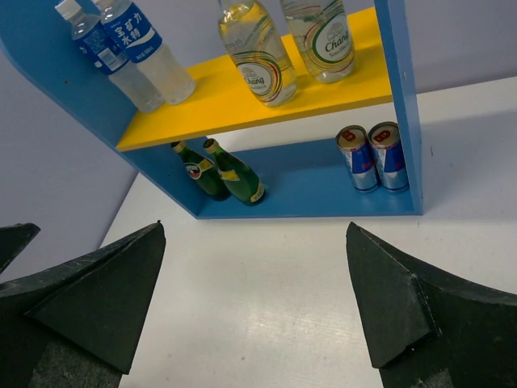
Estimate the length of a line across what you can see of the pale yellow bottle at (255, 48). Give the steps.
Real span ≈ 6.2 cm
Edges: (233, 60), (279, 37)
Apparent span = √((279 − 233)² + (60 − 37)²) = 51 px
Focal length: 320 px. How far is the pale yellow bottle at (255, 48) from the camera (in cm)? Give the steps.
Distance = focal length × real span ÷ apparent span = 320 × 6.2 ÷ 51 = 38.9 cm
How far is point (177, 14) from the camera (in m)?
0.690
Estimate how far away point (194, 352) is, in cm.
59.2
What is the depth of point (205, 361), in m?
0.570
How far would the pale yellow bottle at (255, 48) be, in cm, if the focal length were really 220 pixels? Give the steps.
Distance = focal length × real span ÷ apparent span = 220 × 6.2 ÷ 51 = 26.7 cm
